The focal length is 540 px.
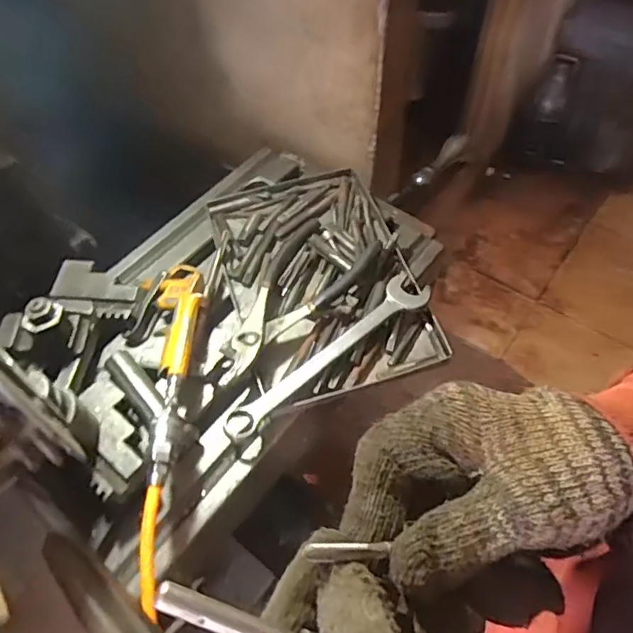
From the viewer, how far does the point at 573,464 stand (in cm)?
23.5

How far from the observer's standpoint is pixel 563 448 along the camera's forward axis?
240mm

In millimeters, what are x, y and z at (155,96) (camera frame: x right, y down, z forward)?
(-327, -445, 1101)

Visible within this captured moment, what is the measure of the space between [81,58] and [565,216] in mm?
1450

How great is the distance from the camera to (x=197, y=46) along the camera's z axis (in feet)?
3.310

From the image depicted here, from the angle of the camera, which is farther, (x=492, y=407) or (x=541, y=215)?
(x=541, y=215)

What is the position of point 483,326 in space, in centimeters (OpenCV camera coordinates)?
(46.3, 2.9, 150.5)

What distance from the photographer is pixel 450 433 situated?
25.7cm

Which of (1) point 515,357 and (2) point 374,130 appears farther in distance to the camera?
(1) point 515,357

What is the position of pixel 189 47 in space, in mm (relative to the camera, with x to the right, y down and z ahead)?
(-237, -502, 1016)

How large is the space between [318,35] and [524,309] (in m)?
0.980

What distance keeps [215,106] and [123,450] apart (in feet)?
2.861

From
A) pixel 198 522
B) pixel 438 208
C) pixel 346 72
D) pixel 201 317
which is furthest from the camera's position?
pixel 438 208

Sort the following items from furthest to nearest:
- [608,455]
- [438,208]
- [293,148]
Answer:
[438,208] > [293,148] > [608,455]

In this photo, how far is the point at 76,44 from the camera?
1029 mm

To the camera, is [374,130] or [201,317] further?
[374,130]

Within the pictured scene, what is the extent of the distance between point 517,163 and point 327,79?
1.043 metres

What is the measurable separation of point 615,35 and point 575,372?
902 millimetres

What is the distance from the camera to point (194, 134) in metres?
1.151

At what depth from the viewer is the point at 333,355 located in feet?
1.507

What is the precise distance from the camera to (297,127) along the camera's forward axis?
1.069 meters

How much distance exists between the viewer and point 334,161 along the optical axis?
3.567ft

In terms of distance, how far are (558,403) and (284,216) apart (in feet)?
1.207
